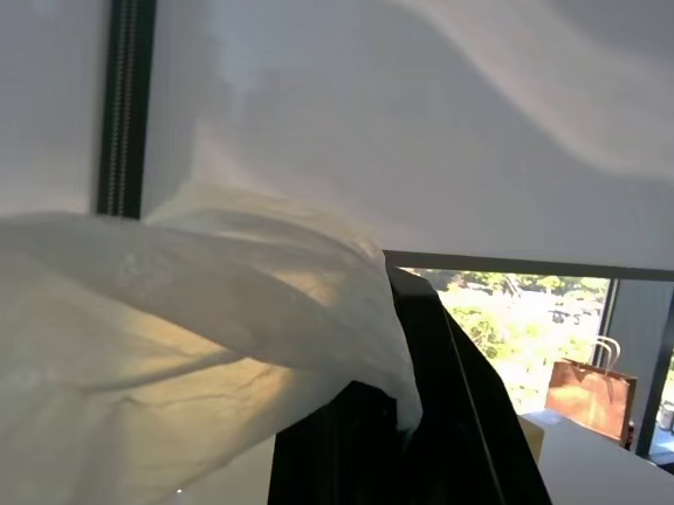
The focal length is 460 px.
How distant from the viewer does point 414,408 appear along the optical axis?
6.4cm

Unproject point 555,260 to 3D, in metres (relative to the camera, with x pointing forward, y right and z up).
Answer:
(0.858, 0.405, -0.014)

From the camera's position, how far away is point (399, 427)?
0.064 m

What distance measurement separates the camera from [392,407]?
6.4 cm

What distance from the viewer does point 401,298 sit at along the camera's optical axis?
77 millimetres

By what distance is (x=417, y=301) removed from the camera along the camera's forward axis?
7.7cm

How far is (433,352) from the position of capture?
0.069 metres

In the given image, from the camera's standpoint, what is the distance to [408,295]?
0.257 ft

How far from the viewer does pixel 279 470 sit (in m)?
0.060

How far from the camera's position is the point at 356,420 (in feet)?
0.205
